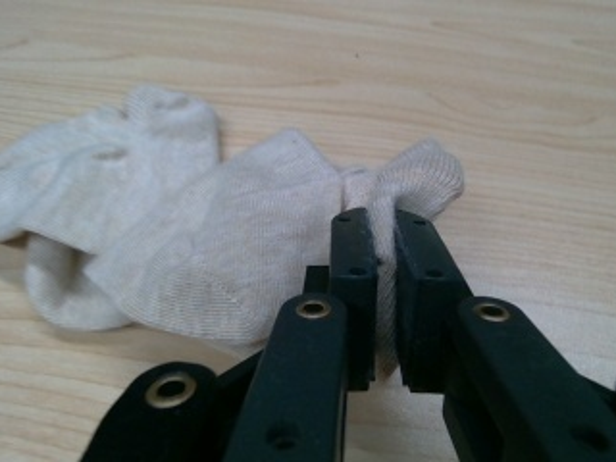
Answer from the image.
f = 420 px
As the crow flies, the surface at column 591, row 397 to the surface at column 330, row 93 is 177 millimeters.
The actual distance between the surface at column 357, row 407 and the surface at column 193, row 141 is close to 116 millimeters.
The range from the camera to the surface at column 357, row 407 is 122 millimeters.
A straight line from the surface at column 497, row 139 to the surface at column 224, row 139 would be 121 millimeters long.
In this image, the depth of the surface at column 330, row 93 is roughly 202 millimeters.
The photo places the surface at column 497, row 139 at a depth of 178 millimeters.
